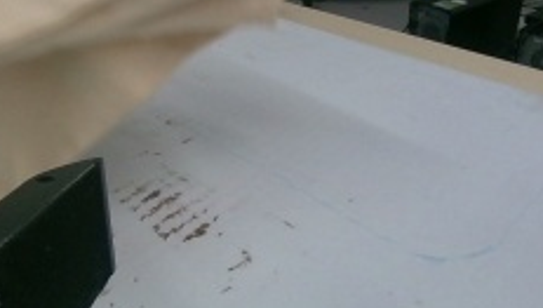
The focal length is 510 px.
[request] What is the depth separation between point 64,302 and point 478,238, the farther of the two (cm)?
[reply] 16.6
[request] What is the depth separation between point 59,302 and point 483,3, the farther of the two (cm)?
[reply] 147.1
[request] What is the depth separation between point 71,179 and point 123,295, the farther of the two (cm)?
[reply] 14.9
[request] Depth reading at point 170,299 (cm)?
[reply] 22.9
